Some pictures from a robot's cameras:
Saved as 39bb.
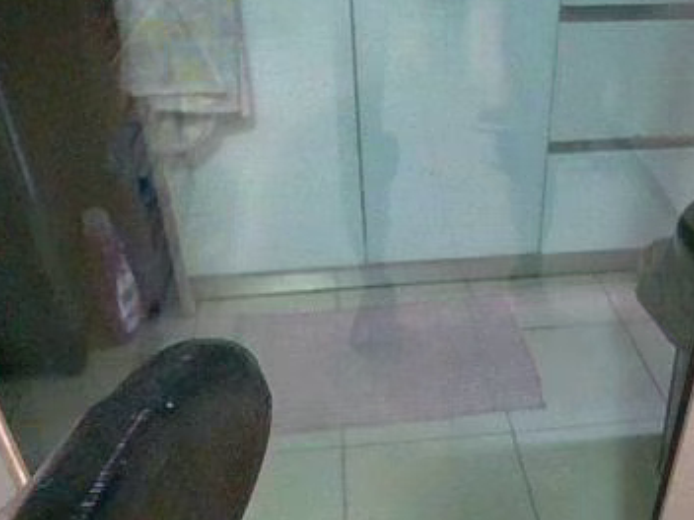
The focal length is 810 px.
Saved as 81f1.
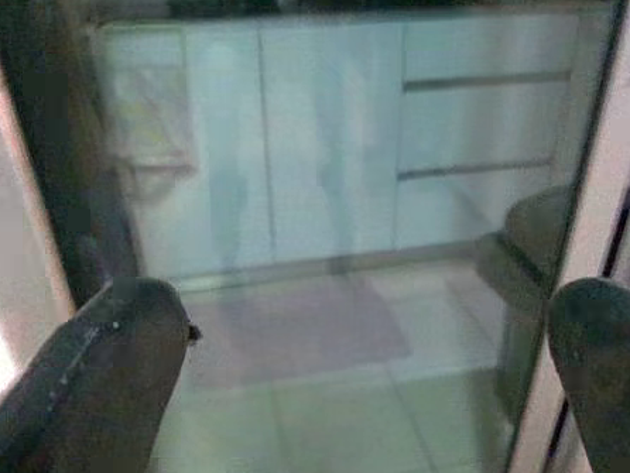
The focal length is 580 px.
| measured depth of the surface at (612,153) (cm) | 64.6 |
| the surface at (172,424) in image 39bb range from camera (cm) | 7.7 |
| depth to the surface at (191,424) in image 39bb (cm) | 7.9 |
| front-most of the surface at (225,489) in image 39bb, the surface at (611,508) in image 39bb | surface at (225,489) in image 39bb |
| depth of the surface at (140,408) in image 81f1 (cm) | 8.0 |
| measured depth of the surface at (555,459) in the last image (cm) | 87.7 |
